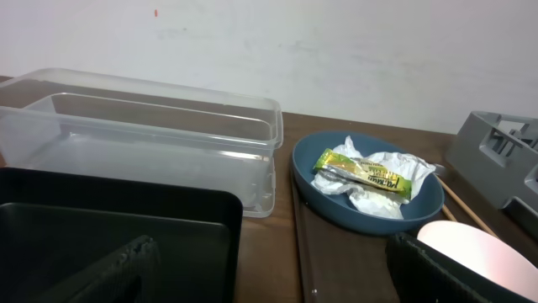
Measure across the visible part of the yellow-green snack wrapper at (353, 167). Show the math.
Physical size ~ 13.0 cm
Edges: (320, 157), (410, 186)
Size in the image = sqrt((410 - 320)**2 + (186 - 157)**2) = 95 px
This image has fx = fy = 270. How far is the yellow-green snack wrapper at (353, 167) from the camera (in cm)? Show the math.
Depth = focal length * physical size / size in the image = 270 * 13.0 / 95 = 36.9 cm
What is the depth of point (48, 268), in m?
0.239
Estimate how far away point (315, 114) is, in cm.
62.6
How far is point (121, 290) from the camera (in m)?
0.079
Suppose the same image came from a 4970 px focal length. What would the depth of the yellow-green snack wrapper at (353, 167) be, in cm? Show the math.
Depth = focal length * physical size / size in the image = 4970 * 13.0 / 95 = 680.1 cm
